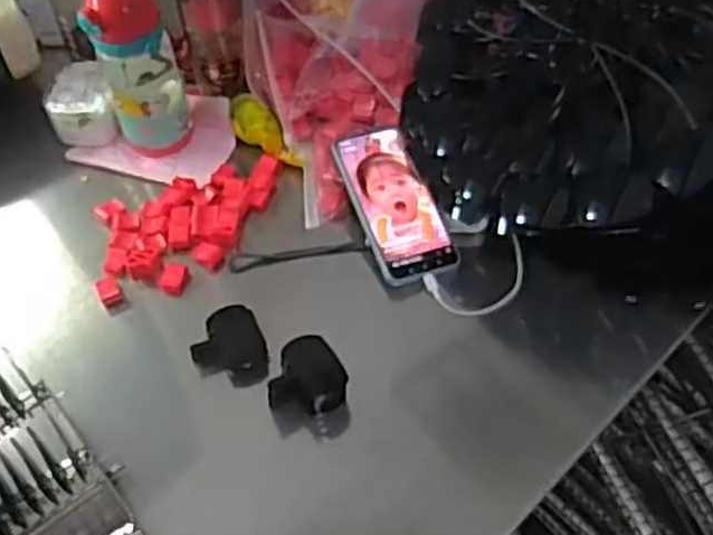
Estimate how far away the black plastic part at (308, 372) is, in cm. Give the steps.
Edge pixels: (308, 334), (308, 419)
Real size across the view ≈ 7.2 cm
Size in pixels = 419 - 334 = 85 px
Focal length ≈ 820 px
Depth = focal length * real size / size in pixels = 820 * 7.2 / 85 = 69.5 cm
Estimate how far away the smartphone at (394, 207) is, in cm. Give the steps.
Edge pixels: (360, 134), (421, 278)
Real size across the view ≈ 15.1 cm
Size in pixels = sqrt((421 - 360)^2 + (278 - 134)^2) = 156 px
Depth = focal length * real size / size in pixels = 820 * 15.1 / 156 = 79.4 cm
